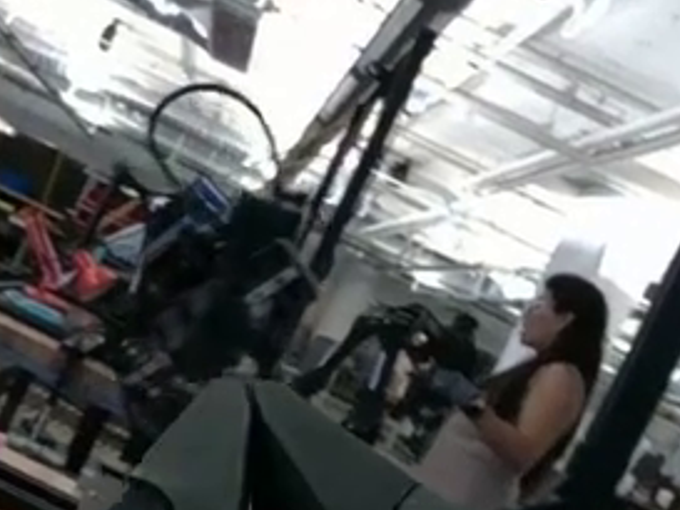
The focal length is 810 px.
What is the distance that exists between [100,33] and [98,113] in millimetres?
466

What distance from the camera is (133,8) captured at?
15.064 ft

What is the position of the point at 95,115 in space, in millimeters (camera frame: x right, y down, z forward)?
(-1479, -851, 4752)

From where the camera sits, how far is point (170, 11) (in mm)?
4623

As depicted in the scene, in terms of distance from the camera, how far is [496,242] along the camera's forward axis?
4.764 meters

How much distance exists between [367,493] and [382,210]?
15.454 feet

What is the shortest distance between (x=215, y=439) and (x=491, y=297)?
15.588ft

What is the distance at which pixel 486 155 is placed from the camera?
461.8 cm

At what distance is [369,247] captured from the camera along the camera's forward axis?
4767 millimetres

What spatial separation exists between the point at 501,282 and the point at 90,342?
330.0cm

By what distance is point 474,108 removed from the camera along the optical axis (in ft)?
14.110

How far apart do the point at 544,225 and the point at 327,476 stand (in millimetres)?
4721

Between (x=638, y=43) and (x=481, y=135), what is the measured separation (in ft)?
3.840

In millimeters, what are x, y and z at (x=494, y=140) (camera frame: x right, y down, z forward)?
(783, -598, 4479)

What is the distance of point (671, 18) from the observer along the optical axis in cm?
316.4

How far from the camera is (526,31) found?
3.285 m

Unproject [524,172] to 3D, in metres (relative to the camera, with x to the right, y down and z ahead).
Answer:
(0.944, -0.430, 4.533)

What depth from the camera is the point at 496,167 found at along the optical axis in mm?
4617
